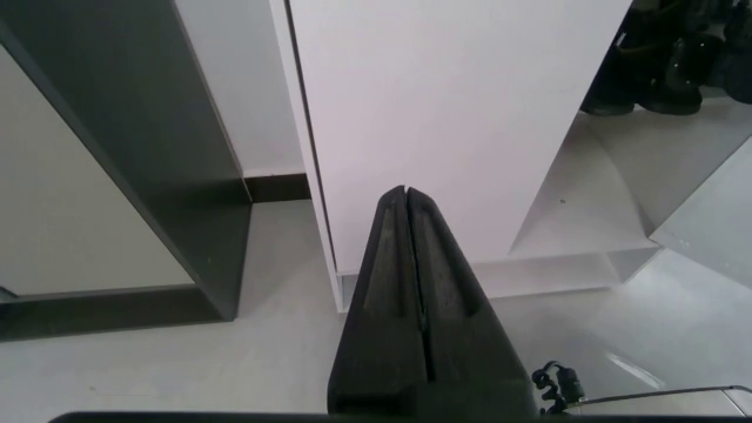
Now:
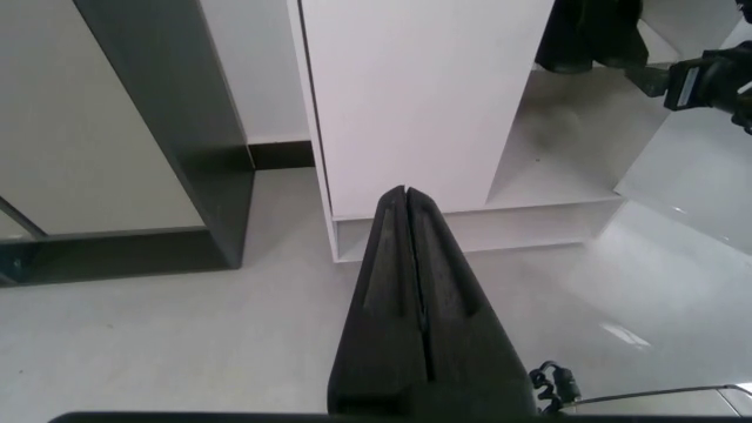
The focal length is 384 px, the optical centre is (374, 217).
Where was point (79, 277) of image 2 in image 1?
[56, 332]
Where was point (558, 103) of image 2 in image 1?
[583, 134]
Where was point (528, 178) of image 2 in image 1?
[553, 222]
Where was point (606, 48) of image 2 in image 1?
[655, 94]
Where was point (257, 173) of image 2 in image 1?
[254, 206]
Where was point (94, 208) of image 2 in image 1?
[66, 269]
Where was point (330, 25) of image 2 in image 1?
[337, 80]
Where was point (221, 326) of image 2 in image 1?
[213, 388]
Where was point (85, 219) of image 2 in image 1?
[56, 279]
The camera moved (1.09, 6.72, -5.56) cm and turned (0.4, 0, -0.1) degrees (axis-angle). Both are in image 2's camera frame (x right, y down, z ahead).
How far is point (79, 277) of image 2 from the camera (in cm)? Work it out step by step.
Same point in image 1: (56, 332)
Lens distortion: small
With the camera's turn undone = (56, 332) rotated by (-0.4, 0, 0.1) degrees = (55, 334)
Shift in y = 334 − 277 = 57 px
Pixels from centre = 334 − 217 = 117 px
Depth = (focal length × move down − pixels from centre × move ahead) / shift = (384 × 6.72 − 117 × (-5.56)) / 57 = (2580.48 − (-650.52)) / 57 = 3231 / 57 = 56.7 cm
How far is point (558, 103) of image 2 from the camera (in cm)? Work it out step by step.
Same point in image 1: (583, 134)
Lens distortion: small
With the camera's turn undone = (583, 134) rotated by (-0.4, 0, 0.1) degrees = (583, 137)
Shift in y = 137 − 103 = 34 px
Pixels from centre = 137 − 217 = -80 px
Depth = (focal length × move down − pixels from centre × move ahead) / shift = (384 × 6.72 − (-80) × (-5.56)) / 34 = (2580.48 − 444.8) / 34 = 2135.68 / 34 = 62.8 cm
